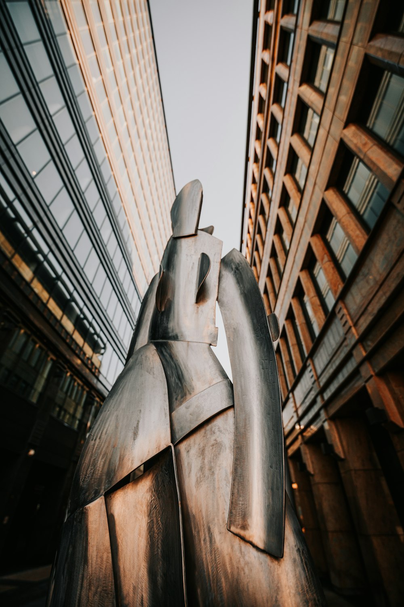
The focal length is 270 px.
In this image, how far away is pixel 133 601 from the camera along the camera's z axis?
89 cm

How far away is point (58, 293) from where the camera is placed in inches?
551

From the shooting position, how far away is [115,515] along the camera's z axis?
39.2 inches

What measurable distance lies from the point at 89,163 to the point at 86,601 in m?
18.4

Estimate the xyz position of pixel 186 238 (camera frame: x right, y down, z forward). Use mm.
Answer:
(-120, -484, 2057)

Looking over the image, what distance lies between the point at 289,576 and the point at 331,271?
28.6 feet

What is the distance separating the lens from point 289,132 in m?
11.8

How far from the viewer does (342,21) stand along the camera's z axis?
23.8ft

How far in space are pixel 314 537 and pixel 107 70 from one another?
26688mm

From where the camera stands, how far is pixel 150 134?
2620 cm

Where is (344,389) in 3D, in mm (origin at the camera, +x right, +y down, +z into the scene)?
(4092, 2471, 7844)

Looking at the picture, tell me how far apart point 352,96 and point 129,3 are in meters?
23.2

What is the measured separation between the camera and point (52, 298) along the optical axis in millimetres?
13492

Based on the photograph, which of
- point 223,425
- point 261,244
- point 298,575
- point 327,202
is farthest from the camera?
point 261,244

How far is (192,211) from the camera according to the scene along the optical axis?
2158 millimetres

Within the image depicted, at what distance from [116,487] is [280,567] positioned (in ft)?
2.07

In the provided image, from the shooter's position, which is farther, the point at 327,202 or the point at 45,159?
the point at 45,159

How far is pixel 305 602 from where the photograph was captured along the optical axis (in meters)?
0.89

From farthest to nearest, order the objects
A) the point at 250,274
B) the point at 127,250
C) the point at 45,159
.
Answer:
the point at 127,250 → the point at 45,159 → the point at 250,274

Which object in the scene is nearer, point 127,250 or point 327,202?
point 327,202

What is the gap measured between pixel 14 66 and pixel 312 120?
1120 cm

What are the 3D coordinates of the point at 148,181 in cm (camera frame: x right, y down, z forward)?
(-507, -1153, 2592)

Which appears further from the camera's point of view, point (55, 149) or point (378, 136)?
point (55, 149)
